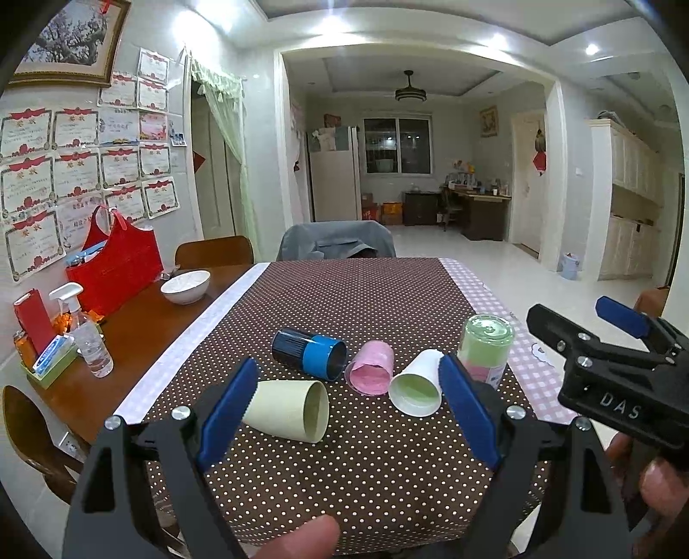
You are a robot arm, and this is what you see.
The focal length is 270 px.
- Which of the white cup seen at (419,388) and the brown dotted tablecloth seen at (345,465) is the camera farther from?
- The white cup.
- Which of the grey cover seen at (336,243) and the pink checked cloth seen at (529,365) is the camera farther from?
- The grey cover.
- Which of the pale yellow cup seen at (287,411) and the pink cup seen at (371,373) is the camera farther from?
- The pink cup.
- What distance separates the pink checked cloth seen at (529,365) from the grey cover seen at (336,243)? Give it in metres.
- About 0.926 metres.
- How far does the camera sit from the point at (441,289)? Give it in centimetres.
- About 67.0 centimetres.
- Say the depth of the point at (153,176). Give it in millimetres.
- About 1043 millimetres.
